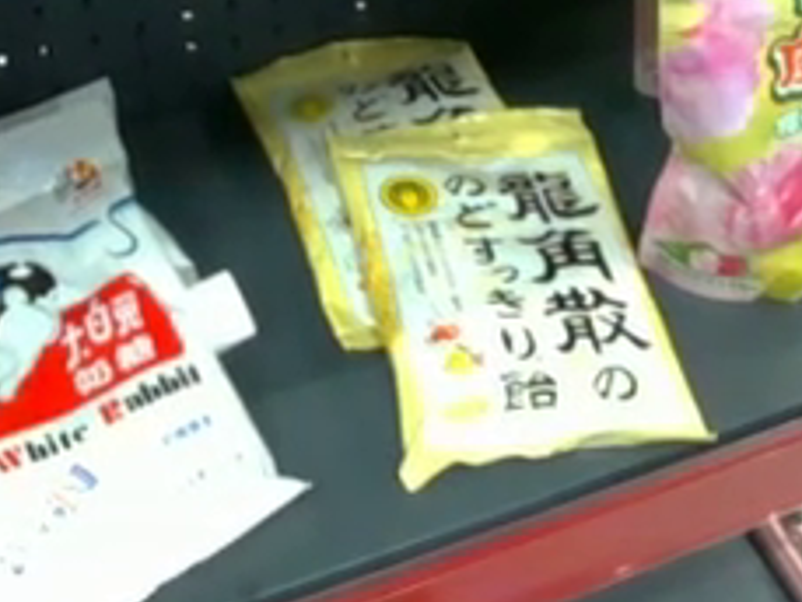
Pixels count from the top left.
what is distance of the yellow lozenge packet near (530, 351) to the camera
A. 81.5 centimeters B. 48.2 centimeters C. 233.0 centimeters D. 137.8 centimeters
B. 48.2 centimeters
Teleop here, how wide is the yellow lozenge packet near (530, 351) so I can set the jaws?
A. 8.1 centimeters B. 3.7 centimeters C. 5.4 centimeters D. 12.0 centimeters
D. 12.0 centimeters
